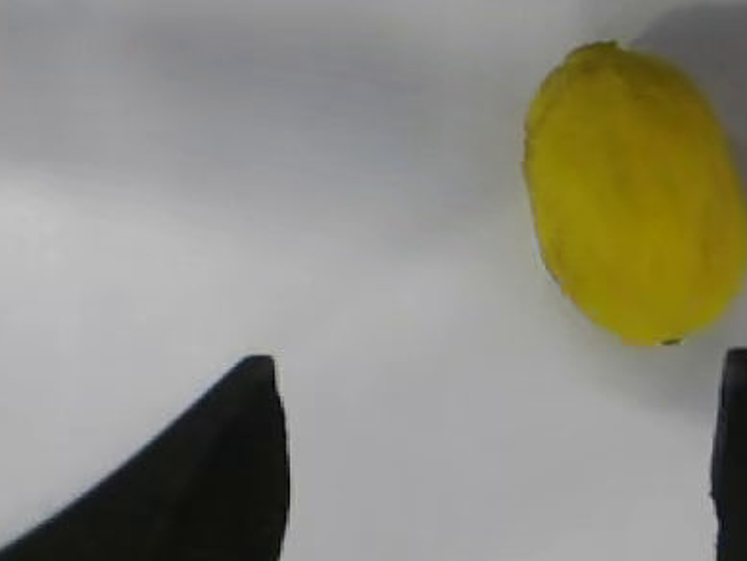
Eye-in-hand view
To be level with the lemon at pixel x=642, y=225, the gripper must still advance 3.2 inches.
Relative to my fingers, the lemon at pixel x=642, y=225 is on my right.
